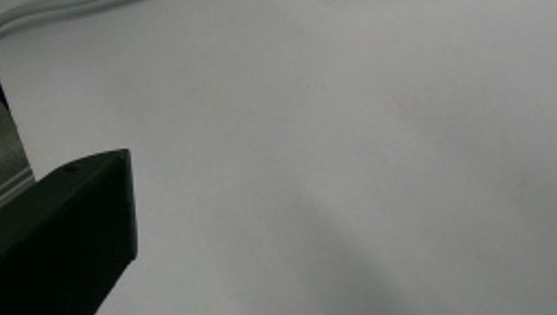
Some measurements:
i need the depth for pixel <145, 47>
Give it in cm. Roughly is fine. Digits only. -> 29
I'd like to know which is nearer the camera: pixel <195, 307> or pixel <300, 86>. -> pixel <195, 307>
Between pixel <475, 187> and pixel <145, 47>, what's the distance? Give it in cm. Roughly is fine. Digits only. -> 21
